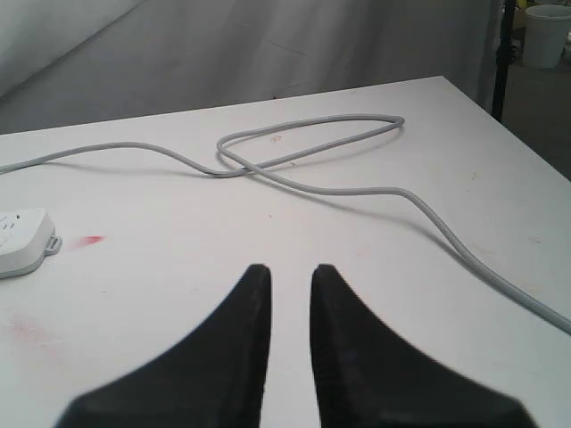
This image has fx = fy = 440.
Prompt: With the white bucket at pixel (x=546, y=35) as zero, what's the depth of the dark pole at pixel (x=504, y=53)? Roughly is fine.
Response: -154 cm

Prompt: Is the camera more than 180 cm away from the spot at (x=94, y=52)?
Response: no

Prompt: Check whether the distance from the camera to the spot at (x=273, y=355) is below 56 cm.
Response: yes

